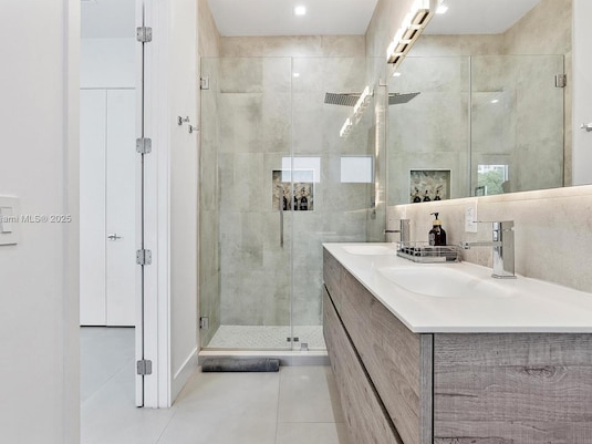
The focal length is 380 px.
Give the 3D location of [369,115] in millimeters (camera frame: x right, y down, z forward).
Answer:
(607, -887, 3202)

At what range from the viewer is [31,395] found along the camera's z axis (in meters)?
0.99

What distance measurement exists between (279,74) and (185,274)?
181cm

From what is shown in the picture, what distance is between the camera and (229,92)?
3196 mm

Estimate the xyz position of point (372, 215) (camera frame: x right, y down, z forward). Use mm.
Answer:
(632, -55, 3193)

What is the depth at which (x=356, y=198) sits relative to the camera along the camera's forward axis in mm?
3211

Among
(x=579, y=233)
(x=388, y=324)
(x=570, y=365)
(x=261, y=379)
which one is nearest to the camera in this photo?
(x=570, y=365)

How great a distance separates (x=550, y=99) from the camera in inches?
46.9

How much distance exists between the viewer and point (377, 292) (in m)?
1.00

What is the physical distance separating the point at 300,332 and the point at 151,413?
1274mm

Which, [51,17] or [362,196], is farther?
[362,196]

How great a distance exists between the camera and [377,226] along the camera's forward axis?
3.17 meters

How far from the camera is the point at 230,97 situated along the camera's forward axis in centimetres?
320

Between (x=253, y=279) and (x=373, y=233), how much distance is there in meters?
1.08

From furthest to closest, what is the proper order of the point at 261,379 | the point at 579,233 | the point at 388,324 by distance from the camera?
the point at 261,379 > the point at 579,233 > the point at 388,324

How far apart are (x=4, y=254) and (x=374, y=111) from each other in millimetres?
2830

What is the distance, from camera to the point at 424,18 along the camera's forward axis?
2.15 metres

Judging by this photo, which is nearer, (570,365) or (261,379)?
(570,365)

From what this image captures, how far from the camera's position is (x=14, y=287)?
0.92m

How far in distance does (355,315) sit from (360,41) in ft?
10.3

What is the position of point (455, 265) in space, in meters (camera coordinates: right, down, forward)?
(0.70, 0.19, 1.71)

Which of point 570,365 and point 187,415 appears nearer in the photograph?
point 570,365

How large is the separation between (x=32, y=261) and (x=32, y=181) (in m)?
0.21
